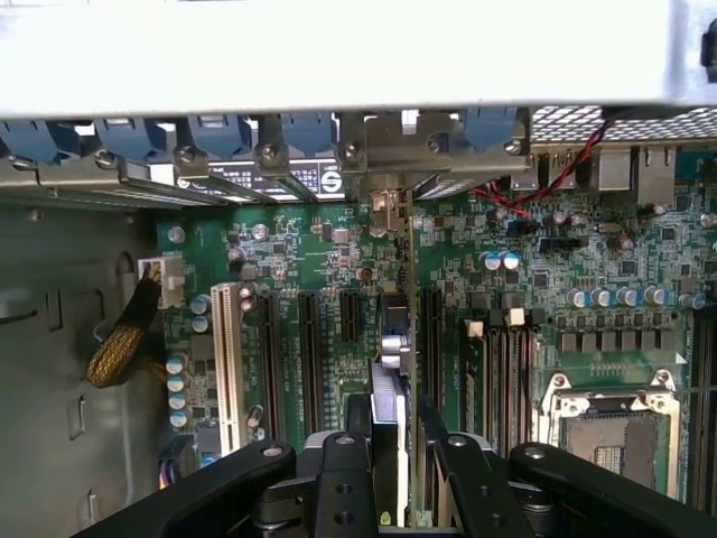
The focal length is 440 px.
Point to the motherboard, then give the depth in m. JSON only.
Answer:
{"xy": [336, 257], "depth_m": 0.221}

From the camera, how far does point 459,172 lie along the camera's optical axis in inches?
4.41

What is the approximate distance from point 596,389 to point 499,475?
0.172 metres

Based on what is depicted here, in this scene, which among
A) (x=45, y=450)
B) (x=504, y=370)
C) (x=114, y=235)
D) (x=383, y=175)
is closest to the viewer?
(x=383, y=175)

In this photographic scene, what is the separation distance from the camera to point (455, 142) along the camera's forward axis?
0.354 feet

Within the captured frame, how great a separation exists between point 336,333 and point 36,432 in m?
0.127

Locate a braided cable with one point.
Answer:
(123, 348)

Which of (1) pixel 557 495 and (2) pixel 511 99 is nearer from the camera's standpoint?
(2) pixel 511 99

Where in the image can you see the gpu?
[396, 348]

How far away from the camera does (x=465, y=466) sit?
3.62 inches

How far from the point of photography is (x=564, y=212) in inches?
8.39

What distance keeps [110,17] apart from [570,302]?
219 mm

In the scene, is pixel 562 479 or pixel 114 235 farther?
pixel 114 235

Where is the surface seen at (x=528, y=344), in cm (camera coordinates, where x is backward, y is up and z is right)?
(-22.5, -3.6, 8.7)

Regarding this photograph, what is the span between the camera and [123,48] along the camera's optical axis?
2.57 inches

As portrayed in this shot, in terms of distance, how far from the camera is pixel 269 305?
0.219 m

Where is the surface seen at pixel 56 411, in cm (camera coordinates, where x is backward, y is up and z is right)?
(-15.4, -4.9, -10.6)

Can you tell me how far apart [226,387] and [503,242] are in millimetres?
155

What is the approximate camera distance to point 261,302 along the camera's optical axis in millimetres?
218

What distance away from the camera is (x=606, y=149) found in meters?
0.190
